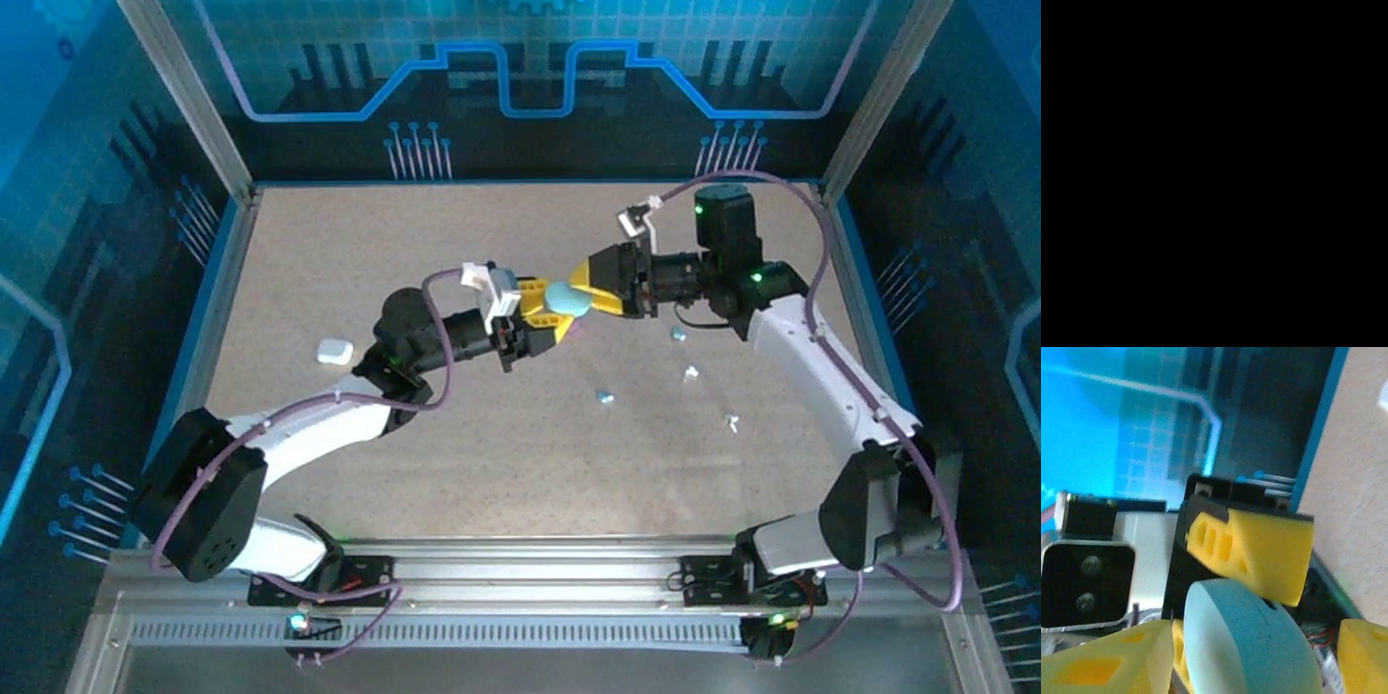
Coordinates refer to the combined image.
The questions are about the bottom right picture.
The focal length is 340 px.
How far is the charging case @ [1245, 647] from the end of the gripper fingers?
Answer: 0.010 m.
